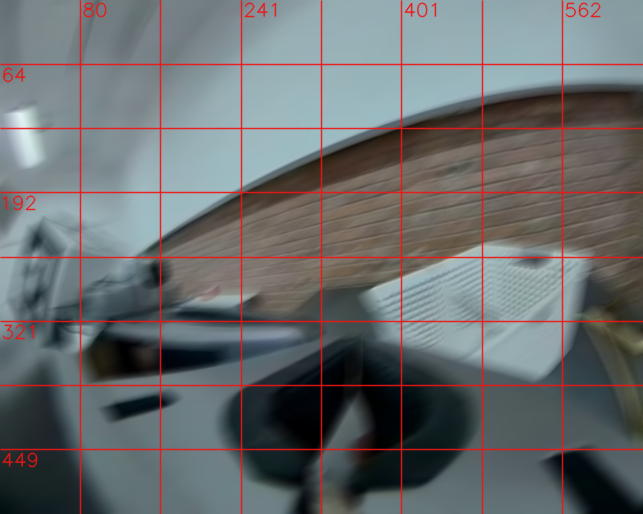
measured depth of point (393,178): 81.3 centimeters.
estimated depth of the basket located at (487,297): 42.4 centimeters.
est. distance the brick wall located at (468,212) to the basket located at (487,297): 43.5 centimeters.
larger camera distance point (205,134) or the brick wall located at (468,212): Point (205,134).
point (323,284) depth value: 117.5 centimeters.
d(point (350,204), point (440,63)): 72.0 centimeters.
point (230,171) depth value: 112.9 centimeters.
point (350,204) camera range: 95.5 centimeters.
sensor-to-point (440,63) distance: 46.8 centimeters.
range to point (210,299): 166.5 centimeters.
